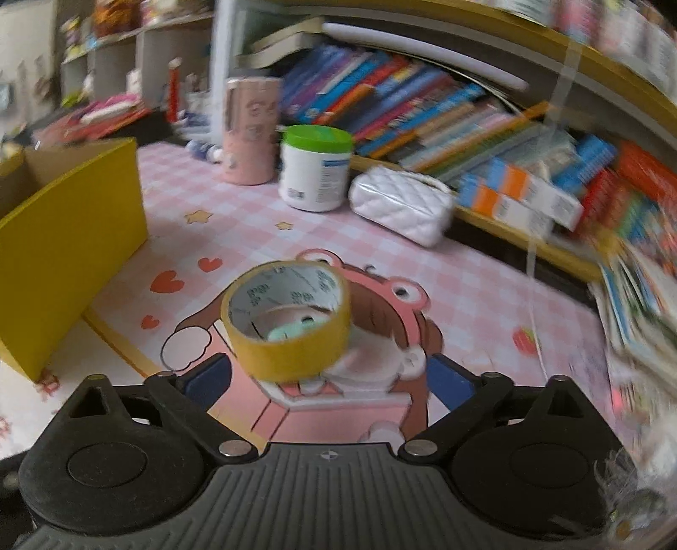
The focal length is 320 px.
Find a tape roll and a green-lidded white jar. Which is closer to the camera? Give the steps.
Tape roll: at (276, 287), depth ≈ 25.1 cm
Green-lidded white jar: at (316, 153), depth ≈ 36.2 cm
Comparison: 25.1 < 36.2
Closer to the camera: tape roll
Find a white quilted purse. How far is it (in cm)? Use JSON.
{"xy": [414, 205], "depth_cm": 35.6}
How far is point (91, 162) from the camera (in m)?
0.20
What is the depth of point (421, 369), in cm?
24.2
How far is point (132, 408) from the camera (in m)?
0.07
